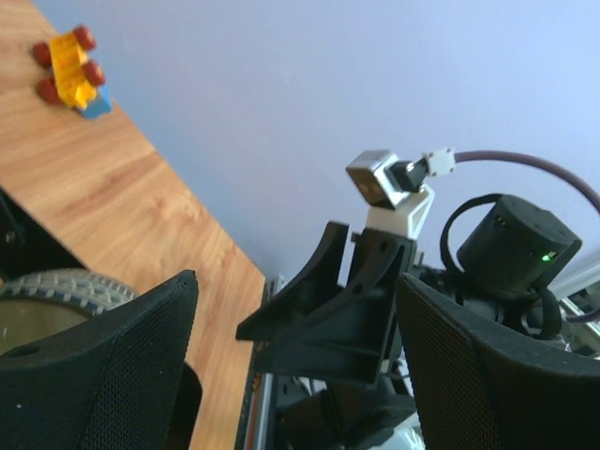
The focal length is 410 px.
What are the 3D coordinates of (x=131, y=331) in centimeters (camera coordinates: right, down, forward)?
(-3.7, 2.3, 8.8)

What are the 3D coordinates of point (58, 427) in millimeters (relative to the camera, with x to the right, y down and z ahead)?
(-38, 31, 62)

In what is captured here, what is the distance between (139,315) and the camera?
95 millimetres

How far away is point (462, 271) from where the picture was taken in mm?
316

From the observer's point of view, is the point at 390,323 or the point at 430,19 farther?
the point at 430,19

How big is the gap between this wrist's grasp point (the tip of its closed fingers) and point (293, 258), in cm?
56.8

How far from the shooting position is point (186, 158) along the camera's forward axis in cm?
63.9

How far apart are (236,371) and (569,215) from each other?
0.606 metres

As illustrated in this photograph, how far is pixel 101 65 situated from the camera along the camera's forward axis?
58.3cm

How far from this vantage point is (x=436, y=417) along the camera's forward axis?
3.91 inches

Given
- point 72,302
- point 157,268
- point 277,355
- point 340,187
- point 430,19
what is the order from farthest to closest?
point 340,187 > point 430,19 > point 157,268 > point 277,355 > point 72,302

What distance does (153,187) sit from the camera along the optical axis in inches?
20.43

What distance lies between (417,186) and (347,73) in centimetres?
36.7

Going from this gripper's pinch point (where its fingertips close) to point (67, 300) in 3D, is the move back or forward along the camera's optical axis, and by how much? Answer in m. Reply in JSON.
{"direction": "forward", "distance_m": 0.036}

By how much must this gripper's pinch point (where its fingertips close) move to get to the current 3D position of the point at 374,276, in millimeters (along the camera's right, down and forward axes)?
(49, 12, 108)

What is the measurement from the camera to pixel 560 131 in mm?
624

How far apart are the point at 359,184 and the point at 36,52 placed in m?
0.403

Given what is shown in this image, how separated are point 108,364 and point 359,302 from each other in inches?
7.91

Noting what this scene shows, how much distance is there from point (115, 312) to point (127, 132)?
50.1 centimetres

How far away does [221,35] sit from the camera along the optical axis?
575mm

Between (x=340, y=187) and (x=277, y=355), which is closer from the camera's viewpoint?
(x=277, y=355)

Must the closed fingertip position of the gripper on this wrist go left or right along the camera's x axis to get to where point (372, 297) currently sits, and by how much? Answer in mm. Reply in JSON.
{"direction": "right", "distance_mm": 48}

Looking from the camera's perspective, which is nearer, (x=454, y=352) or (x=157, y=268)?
(x=454, y=352)

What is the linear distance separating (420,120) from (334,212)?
0.198 m

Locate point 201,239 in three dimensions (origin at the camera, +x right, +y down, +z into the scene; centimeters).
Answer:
(-13.5, 2.0, 55.0)

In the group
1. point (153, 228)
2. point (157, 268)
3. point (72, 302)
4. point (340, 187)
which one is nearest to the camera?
point (72, 302)

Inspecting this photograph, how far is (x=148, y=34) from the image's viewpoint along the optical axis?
0.572 metres
